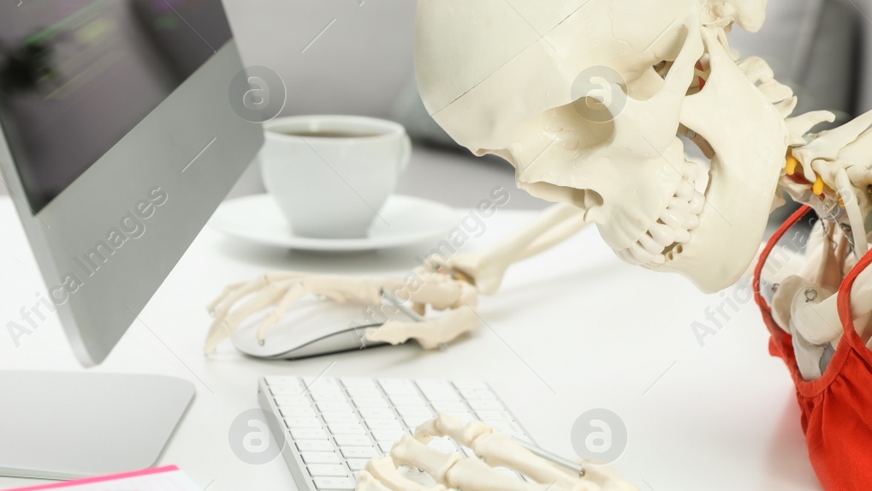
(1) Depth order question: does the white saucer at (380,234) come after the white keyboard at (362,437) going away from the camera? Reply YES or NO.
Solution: YES
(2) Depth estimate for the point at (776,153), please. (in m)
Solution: Around 0.78 meters.
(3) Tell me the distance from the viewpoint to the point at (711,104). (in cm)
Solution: About 77 centimeters from the camera.
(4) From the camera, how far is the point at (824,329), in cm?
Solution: That's 80 centimeters.
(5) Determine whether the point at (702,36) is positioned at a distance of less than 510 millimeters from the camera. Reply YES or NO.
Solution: NO
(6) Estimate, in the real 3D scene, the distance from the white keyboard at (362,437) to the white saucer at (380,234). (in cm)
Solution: I get 33 centimeters.
